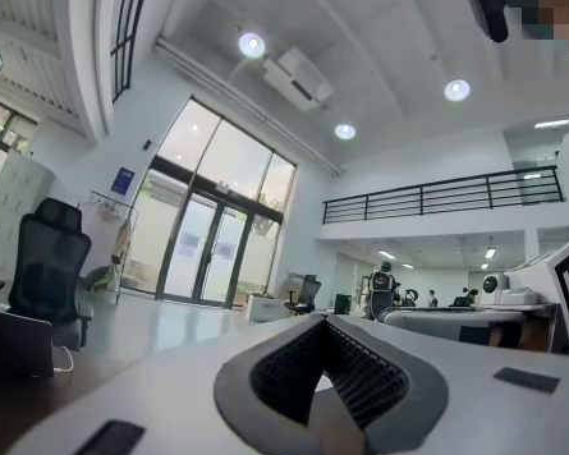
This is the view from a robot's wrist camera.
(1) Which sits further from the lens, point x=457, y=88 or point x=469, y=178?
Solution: point x=469, y=178
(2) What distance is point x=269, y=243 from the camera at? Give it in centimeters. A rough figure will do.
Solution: 486 cm
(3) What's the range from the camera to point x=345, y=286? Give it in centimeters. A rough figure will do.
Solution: 630 cm
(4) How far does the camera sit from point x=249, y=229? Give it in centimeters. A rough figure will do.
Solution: 460 cm
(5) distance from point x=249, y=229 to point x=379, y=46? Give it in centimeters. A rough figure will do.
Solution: 492 cm
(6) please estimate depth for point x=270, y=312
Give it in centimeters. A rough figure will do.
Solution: 390 cm
